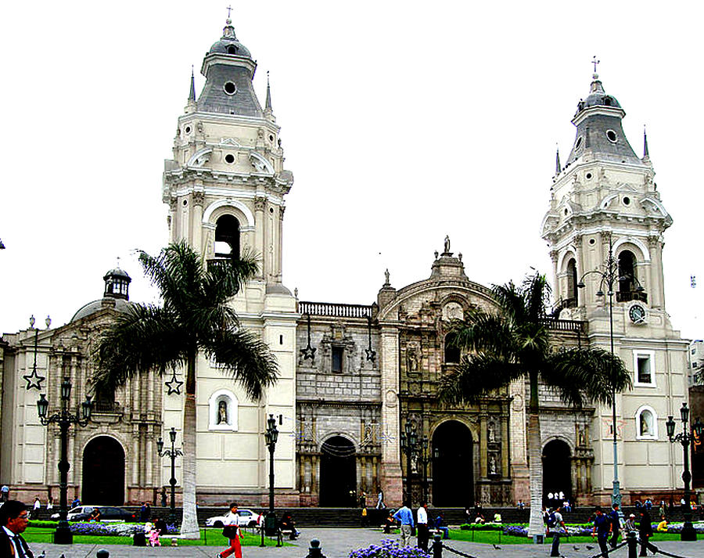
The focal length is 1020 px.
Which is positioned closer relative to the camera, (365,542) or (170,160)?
(365,542)

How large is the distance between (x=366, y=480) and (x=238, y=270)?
19816 millimetres

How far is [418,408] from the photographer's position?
177 feet

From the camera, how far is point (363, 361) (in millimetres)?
53531

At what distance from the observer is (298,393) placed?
52062mm

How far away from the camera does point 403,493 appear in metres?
52.7

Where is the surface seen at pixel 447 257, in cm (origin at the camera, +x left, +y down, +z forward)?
(-526, -121, 5659)

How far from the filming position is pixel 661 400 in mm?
57781

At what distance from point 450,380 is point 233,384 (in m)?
14.6

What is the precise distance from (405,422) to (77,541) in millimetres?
24943

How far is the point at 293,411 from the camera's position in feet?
168

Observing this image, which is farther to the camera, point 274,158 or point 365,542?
point 274,158

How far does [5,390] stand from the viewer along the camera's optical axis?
50.0 m

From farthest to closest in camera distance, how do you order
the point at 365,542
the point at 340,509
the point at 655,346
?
the point at 655,346
the point at 340,509
the point at 365,542

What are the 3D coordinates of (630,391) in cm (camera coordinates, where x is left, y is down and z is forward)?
(-1525, 616, 5588)

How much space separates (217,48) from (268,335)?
16673mm

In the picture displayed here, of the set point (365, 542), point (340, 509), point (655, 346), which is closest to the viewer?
point (365, 542)

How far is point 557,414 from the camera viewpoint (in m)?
56.5

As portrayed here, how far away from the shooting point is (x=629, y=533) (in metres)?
27.5

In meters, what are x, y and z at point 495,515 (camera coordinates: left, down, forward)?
(-6.34, 10.44, 45.16)

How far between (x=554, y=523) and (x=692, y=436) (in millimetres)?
27659

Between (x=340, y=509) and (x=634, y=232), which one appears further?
(x=634, y=232)

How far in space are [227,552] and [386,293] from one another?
3263 centimetres
